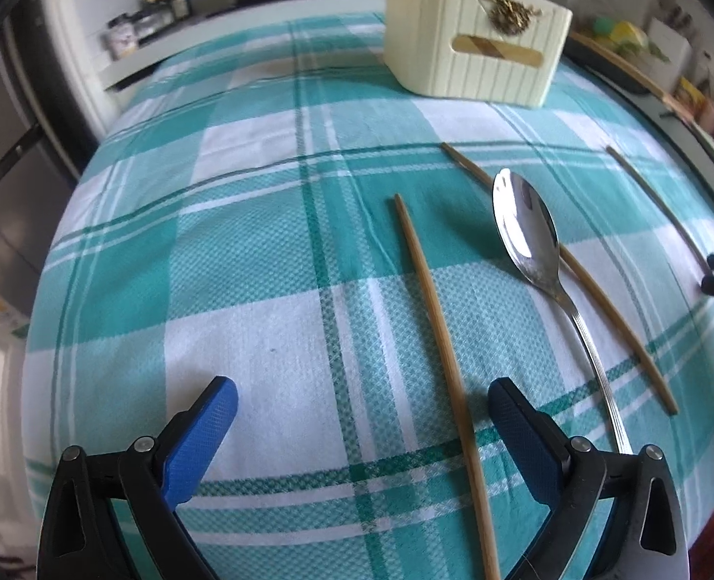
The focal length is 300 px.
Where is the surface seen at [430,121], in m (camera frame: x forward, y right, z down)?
(0.201, 0.056, -0.129)

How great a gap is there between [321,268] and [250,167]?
0.314ft

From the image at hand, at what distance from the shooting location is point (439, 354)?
0.385ft

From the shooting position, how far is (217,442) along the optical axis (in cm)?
8.9

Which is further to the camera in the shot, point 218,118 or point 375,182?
point 218,118

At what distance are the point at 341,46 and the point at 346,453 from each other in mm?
438

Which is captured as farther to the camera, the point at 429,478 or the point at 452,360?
the point at 452,360

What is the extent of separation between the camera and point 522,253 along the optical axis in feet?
0.431

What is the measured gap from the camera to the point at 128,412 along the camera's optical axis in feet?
0.337

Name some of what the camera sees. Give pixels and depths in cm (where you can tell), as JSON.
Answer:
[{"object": "green-and-white checked cloth", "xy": [247, 274], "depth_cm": 13.7}, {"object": "metal spoon", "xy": [535, 244], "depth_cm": 13.1}, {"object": "wooden chopstick", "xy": [447, 356], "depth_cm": 11.5}, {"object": "cream utensil box", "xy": [476, 44]}]

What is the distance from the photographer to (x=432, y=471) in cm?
9.4

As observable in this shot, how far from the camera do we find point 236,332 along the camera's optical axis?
0.402 ft

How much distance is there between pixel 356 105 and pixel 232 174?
0.381ft

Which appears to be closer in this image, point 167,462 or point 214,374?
point 167,462

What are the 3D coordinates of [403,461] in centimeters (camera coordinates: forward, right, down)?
(9.7, 1.7, 6.2)

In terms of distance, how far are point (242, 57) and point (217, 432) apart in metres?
0.456

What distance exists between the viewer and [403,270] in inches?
5.37

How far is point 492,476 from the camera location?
91mm
